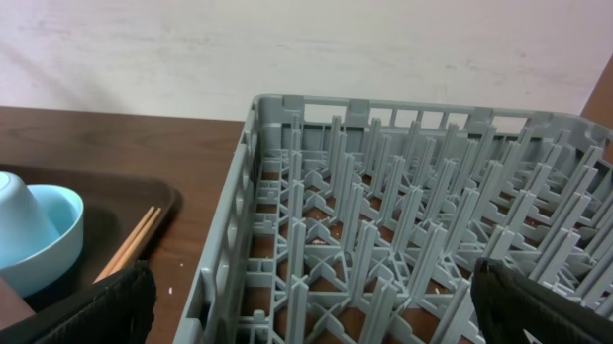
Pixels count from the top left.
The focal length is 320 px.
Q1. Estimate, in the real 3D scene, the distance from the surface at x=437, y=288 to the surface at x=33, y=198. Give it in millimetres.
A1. 358

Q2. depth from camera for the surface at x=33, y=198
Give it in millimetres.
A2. 263

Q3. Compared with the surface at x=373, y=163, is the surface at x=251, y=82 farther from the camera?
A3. Yep.

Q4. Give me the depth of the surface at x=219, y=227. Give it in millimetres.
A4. 208

